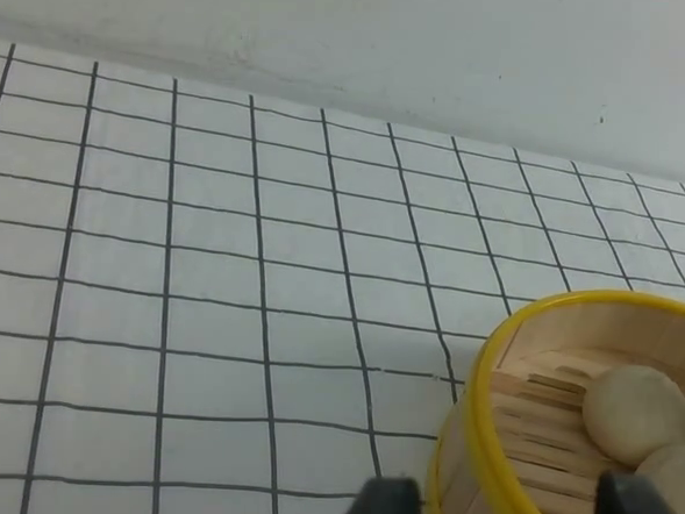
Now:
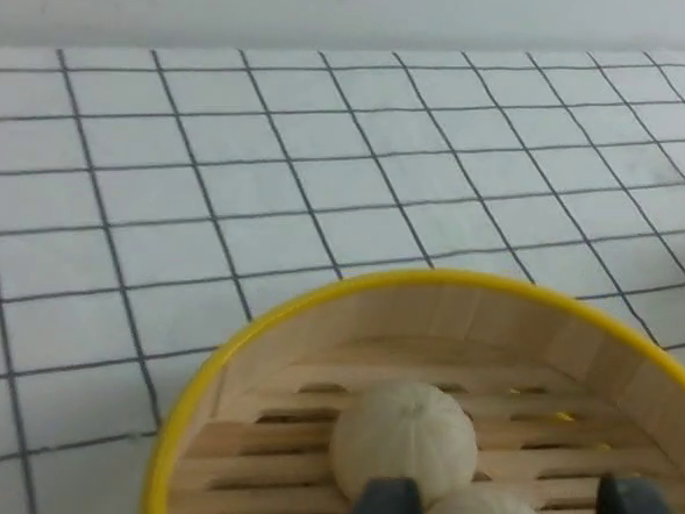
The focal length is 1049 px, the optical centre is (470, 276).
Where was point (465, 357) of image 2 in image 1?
[680, 379]
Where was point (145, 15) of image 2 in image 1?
[453, 109]
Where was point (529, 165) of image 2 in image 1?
out of view
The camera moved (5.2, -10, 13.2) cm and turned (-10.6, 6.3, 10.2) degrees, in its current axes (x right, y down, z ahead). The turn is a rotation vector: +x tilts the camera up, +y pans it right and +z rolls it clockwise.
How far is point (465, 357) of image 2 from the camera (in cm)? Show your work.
Match in image 1: (680, 379)
Lens distortion: small
Without the rotation = (680, 379) rotated by (10.6, -6.3, -10.2) degrees = (560, 157)
Shift in y = 157 - 357 = -200 px
Pixels from centre = 157 - 276 = -119 px
Depth = (focal length * move down - pixels from centre * move ahead) / shift = (1049 * (-10) - (-119) * 13.2) / (-200) = (-10490 - (-1570.8)) / (-200) = -8919.2 / (-200) = 44.6 cm
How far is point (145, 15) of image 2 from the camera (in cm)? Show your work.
Match in image 1: (453, 109)
Lens distortion: small
Without the rotation = (453, 109) rotated by (10.6, -6.3, -10.2) degrees = (284, -84)
Shift in x = 284 - 145 = 139 px
Pixels from centre = 284 - 470 = -186 px
Depth = (focal length * move right - pixels from centre * move ahead) / shift = (1049 * 5.2 - (-186) * 13.2) / 139 = (5454.8 - (-2455.2)) / 139 = 7910 / 139 = 56.9 cm
